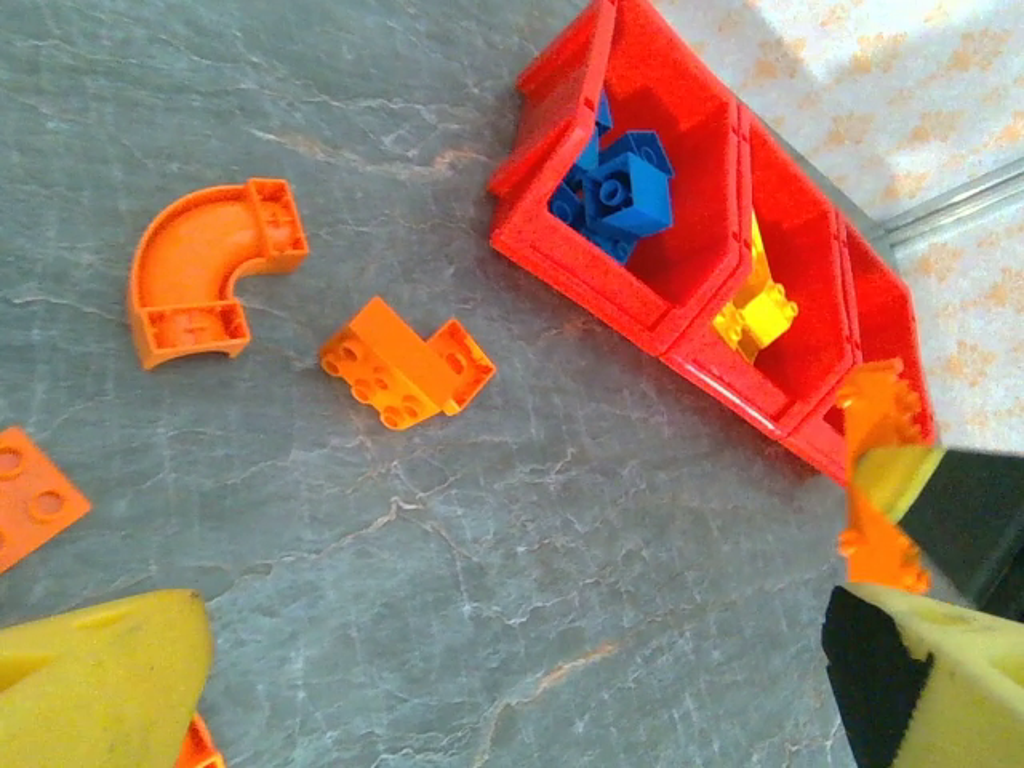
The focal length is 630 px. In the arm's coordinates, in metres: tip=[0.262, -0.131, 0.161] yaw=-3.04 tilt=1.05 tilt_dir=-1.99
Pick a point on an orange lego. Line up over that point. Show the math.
Orange lego: at (218, 236)
Going straight down, the gripper lands at: (211, 636)
Gap right in the image ≈ -0.025 m
Gap up in the image ≈ 0.136 m
Image right, in the arm's axes = (cos(yaw), sin(yaw)) = (cos(-3.04), sin(-3.04)) = (-0.995, -0.101)
Image up, in the arm's axes = (-sin(yaw), cos(yaw)) = (0.101, -0.995)
Move = gap right × image right + gap up × image up = -0.025 × (-0.995, -0.101) + 0.136 × (0.101, -0.995) = (0.039, -0.133) m
Goal = tip + move = (0.262, -0.131) + (0.039, -0.133) = (0.301, -0.264) m
Distance to move = √(0.039² + (-0.133)²) = 0.139 m
Already lined up (within 0.02 m)? 0.139 ≥ 0.02, so no
